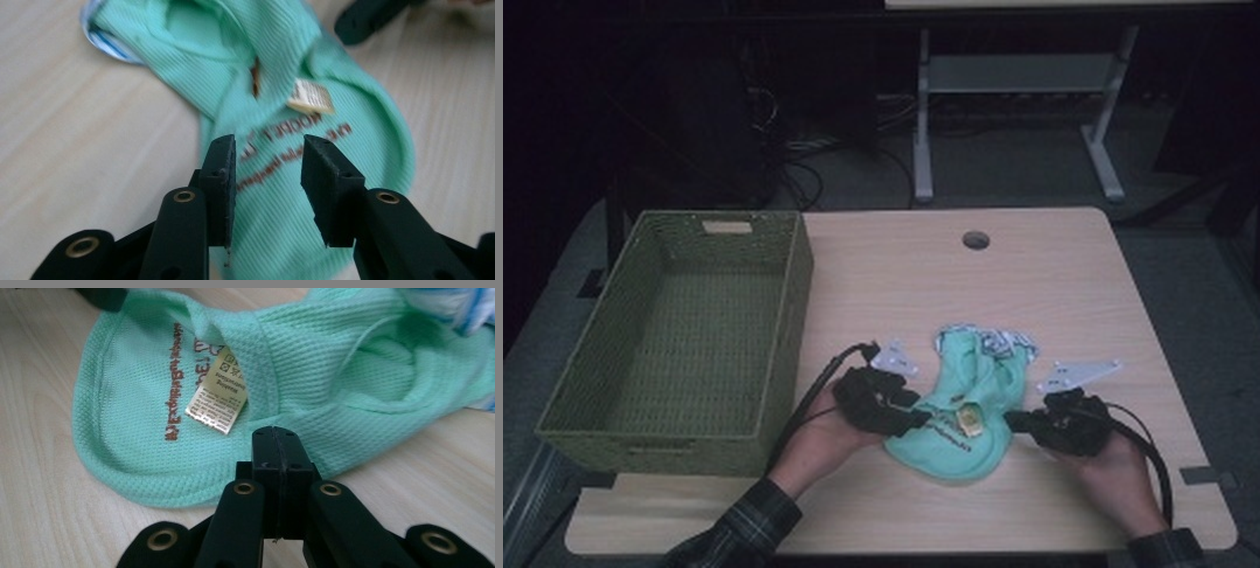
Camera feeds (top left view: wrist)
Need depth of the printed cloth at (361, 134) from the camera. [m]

Looks like 0.171 m.

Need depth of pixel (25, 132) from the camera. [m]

Looks like 0.148 m.

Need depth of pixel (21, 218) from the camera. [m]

Looks like 0.130 m.

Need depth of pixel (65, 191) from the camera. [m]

Looks like 0.137 m.

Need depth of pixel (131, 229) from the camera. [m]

Looks like 0.134 m.

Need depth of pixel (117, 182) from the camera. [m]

Looks like 0.142 m.

